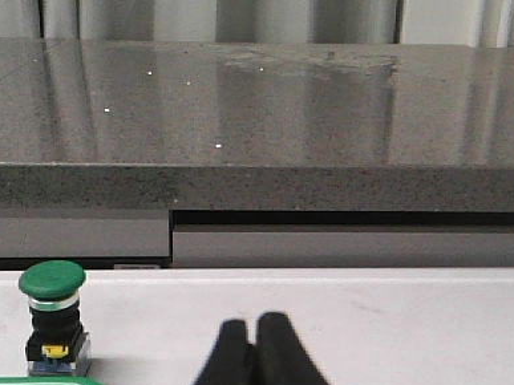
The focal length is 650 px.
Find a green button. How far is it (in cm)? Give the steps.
Location: (56, 278)
Endpoints: (20, 280), (84, 280)
Span in the image = 84 - 20 = 64 px
True span: about 3.7 cm
Depth = focal length * true span / span in the image = 650 * 3.7 / 64 = 37.6 cm
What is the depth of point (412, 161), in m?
0.541
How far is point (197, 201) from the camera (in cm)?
53.1
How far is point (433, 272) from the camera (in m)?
0.569
